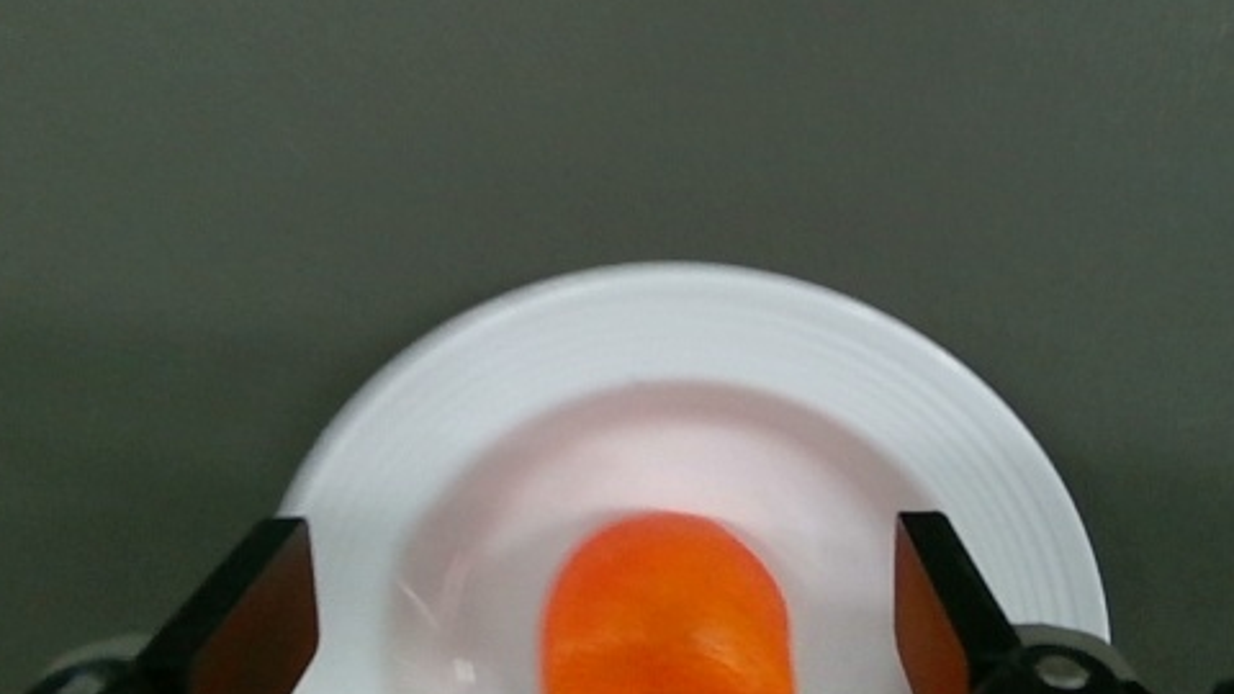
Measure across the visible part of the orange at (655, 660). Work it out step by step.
Actual size ≈ 6.0 cm
Edges: (543, 660), (790, 660)
Apparent size = 790 - 543 = 247 px
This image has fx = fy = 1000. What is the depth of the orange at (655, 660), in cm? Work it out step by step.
Depth = focal length · actual size / apparent size = 1000 · 6.0 / 247 = 24.3 cm
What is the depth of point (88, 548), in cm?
29.0
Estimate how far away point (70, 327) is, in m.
0.28
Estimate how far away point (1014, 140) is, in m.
0.27
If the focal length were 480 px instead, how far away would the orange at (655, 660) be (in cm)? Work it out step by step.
Depth = focal length · actual size / apparent size = 480 · 6.0 / 247 = 11.7 cm
